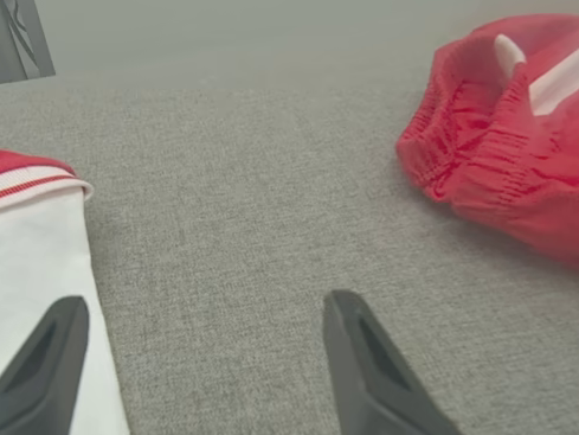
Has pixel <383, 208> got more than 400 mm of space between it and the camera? No.
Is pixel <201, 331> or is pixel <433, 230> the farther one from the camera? Pixel <433, 230>.
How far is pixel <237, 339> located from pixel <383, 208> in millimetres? 75 mm.
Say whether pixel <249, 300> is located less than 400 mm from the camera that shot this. Yes.
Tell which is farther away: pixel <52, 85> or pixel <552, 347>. Pixel <52, 85>.
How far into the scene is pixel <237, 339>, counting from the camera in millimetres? 166 mm.
